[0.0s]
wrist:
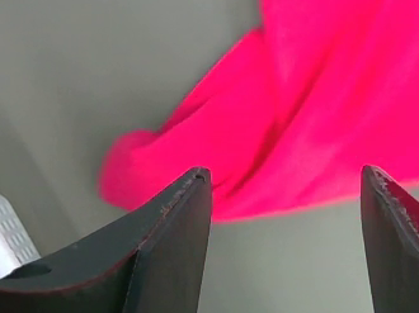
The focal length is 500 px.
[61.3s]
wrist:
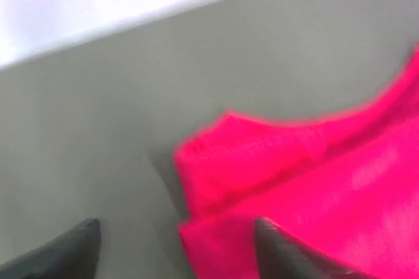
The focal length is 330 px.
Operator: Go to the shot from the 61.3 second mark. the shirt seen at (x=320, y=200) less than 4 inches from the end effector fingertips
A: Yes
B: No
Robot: A: Yes
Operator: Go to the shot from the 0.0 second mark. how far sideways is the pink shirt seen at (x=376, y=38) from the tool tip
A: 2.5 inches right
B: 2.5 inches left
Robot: A: 2.5 inches right
